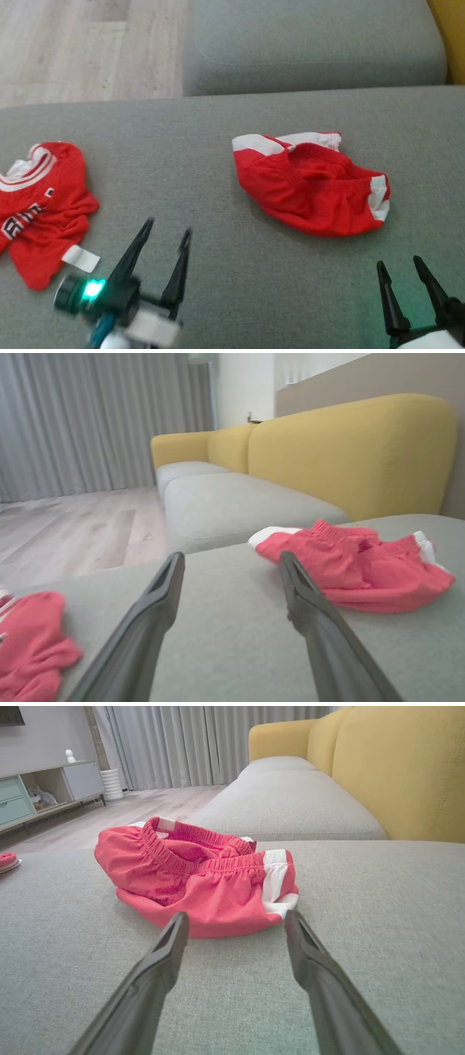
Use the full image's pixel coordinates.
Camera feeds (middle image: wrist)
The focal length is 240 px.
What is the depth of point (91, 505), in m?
2.532
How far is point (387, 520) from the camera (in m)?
0.559
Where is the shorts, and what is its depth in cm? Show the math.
Position in the image: (357, 578)
Endpoints: (262, 558), (454, 577)
Span in pixels = √((454 − 262)² + (577 − 558)²) = 193 px
Physical span ≈ 21.6 cm
Depth = focal length × physical span ÷ span in pixels = 240 × 21.6 ÷ 193 = 26.9 cm
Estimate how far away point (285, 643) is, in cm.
23.2
